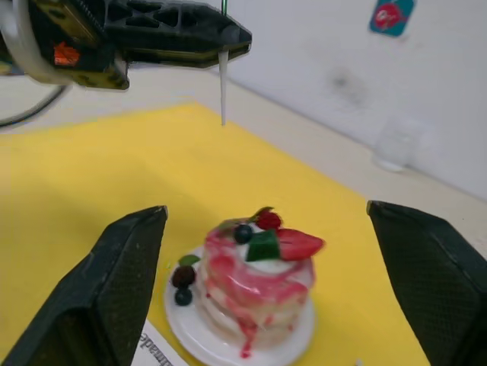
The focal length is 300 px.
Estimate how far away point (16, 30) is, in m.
0.131
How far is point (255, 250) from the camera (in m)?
0.196
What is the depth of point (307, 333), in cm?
22.9
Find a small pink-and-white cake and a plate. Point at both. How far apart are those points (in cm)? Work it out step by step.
Small pink-and-white cake: pixel (256, 271), depth ≈ 19.3 cm
Plate: pixel (190, 329), depth ≈ 21.2 cm
Difference in the image plane ≈ 6.6 cm
Depth difference = 21.2 - 19.3 = 1.9 cm
Total distance = sqrt(difference in the image plane^2 + depth difference^2) = sqrt(6.6^2 + 1.9^2) = 6.9 cm
